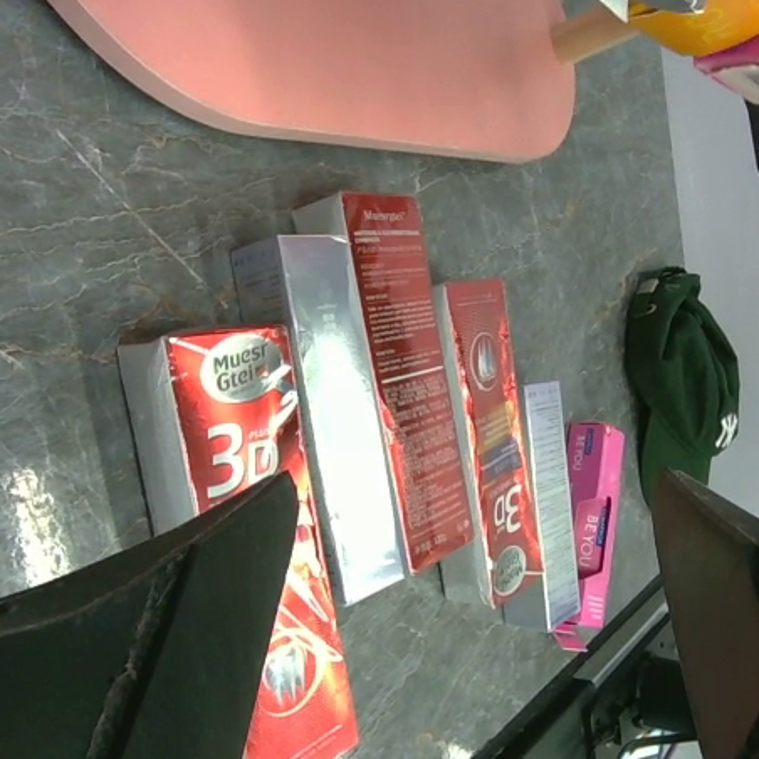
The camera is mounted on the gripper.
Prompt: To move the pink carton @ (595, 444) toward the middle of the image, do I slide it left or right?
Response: Left

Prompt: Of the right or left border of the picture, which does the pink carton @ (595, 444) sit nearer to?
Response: Right

